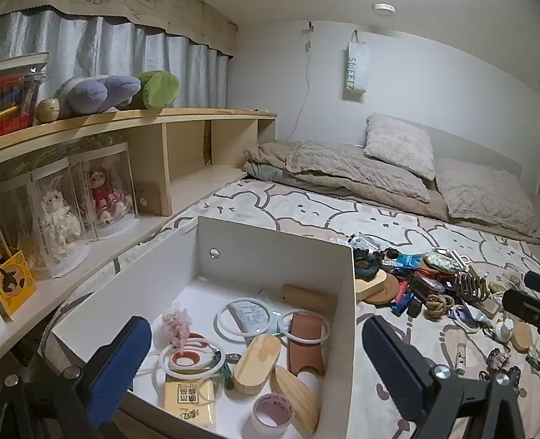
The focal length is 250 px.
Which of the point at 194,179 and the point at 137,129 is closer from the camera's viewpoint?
the point at 137,129

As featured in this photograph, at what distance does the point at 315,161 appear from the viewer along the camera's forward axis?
1052 mm

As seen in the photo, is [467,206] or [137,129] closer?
[137,129]

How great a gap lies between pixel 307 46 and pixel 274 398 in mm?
1595

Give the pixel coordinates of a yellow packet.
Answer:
(188,400)

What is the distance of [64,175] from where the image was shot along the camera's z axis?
1.285ft

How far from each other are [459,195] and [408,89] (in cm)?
66.5

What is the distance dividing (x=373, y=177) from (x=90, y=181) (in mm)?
1036

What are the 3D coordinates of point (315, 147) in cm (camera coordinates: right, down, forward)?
(20.8, -32.7, 109.6)

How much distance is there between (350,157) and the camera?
1.08 m

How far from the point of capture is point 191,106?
1.13 meters

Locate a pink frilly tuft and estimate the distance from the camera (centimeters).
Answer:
[176,326], 29.1 centimeters

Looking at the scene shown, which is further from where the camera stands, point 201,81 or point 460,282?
point 201,81

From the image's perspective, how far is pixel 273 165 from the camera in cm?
110.0

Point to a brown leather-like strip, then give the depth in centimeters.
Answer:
[305,349], 30.3 centimeters

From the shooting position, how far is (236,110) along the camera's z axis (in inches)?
36.15

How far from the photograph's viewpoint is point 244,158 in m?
1.22

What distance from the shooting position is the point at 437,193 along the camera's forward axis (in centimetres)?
104.4

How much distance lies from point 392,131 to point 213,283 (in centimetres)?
116.0

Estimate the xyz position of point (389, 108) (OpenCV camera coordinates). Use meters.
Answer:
(0.687, -0.646, 1.231)
